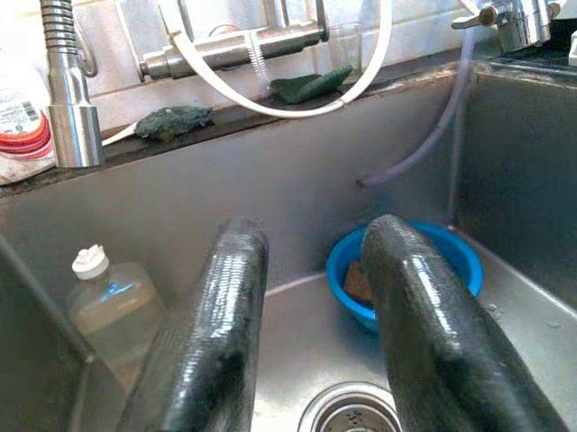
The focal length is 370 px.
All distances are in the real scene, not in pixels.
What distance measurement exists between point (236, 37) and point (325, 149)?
0.467 feet

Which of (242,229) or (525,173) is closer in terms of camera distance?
(242,229)

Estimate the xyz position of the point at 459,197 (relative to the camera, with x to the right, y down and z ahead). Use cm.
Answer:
(22.2, -2.1, 47.4)

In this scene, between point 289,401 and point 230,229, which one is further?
point 289,401

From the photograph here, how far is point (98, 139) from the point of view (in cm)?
19.8

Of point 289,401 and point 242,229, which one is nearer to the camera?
point 242,229

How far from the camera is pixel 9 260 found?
0.335 metres

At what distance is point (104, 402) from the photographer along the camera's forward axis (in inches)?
14.66

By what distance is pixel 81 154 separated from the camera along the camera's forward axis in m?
0.189

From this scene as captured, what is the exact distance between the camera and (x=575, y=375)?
0.318 metres

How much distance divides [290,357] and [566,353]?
266 mm

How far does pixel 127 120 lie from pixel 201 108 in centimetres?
8.4

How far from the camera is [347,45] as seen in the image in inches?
15.46

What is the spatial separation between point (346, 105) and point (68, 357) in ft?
1.301

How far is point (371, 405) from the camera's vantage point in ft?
1.085

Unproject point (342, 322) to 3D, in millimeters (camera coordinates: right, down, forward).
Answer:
(58, 125, 410)

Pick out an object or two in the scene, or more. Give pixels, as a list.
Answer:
- bowl [451,261]

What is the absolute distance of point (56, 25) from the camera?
0.594ft
